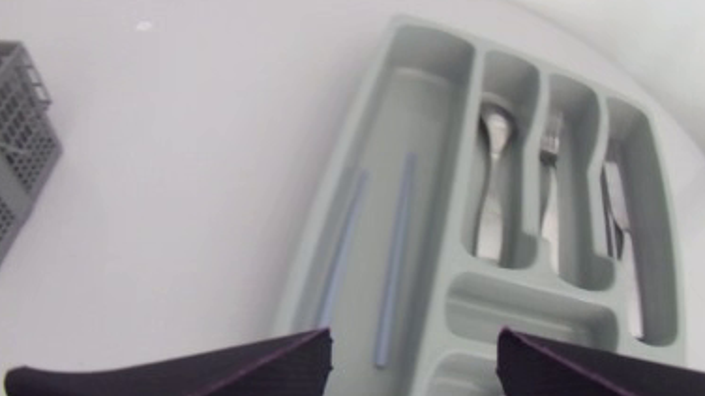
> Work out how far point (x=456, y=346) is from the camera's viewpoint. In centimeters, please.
22.4cm
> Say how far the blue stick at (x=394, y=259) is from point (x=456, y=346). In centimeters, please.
8.6cm
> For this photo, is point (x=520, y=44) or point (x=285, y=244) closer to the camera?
Point (x=285, y=244)
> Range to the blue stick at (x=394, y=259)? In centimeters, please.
29.5cm
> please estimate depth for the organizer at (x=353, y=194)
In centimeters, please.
32.3cm
